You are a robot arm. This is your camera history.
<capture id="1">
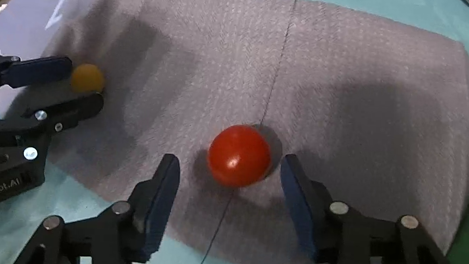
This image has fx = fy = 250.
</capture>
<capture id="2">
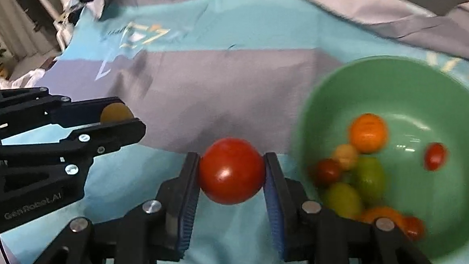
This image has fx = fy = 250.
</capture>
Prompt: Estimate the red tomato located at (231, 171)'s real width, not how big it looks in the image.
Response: 3 centimeters

